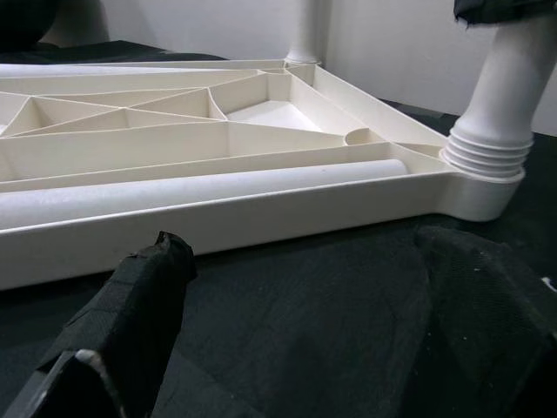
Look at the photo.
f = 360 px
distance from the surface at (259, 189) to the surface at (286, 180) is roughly 1.9 cm
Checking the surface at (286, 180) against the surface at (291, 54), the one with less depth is the surface at (286, 180).
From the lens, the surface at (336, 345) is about 16.6 cm away.
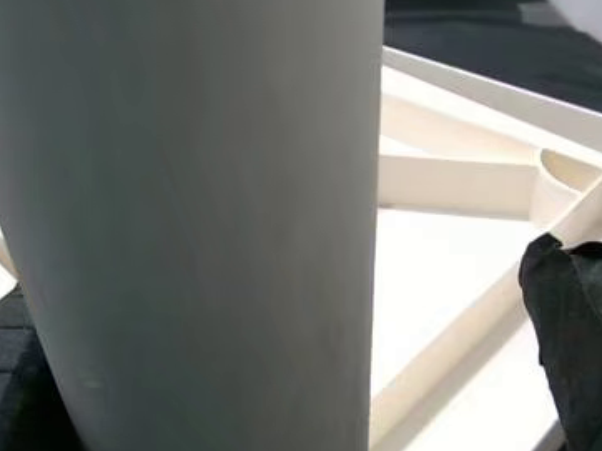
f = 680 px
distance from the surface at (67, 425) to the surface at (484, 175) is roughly 31.1 cm
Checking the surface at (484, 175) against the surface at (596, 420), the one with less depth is the surface at (596, 420).
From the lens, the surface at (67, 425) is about 7.1 cm away.
